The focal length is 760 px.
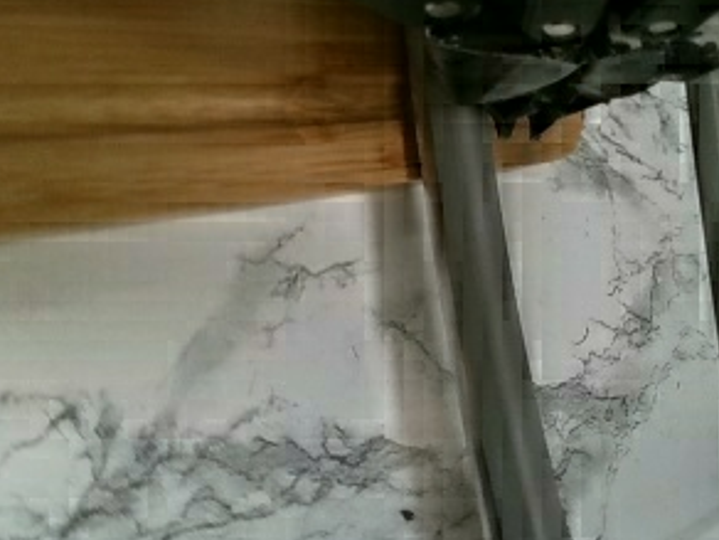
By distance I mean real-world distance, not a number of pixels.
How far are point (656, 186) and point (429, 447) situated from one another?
14.3 centimetres

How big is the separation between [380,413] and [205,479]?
0.049 meters

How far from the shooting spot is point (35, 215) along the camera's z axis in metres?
0.128

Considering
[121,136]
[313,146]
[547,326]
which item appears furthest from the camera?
[547,326]

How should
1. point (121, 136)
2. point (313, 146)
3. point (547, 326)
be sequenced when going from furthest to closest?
point (547, 326) > point (313, 146) > point (121, 136)

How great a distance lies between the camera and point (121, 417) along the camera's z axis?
0.504 feet

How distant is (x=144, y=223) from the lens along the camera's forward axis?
0.521 feet

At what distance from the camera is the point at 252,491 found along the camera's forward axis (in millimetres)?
170

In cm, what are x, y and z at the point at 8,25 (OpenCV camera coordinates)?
(-5.8, -4.0, 12.7)

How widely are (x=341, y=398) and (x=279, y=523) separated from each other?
1.25 inches

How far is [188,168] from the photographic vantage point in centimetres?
14.5

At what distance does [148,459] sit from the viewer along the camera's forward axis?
0.512ft

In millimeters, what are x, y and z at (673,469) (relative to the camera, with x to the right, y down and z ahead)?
(113, 72, 272)

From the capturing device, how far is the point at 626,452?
10.08 inches

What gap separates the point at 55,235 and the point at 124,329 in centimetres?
2.3

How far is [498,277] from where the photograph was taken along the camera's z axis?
169 mm

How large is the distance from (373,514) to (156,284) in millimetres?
79

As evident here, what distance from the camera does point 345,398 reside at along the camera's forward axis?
7.37 inches

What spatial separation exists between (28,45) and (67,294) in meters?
0.047

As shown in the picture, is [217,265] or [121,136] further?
[217,265]

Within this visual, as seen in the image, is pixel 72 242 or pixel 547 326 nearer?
pixel 72 242

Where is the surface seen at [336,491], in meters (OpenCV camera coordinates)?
(-0.006, 0.053, 0.183)
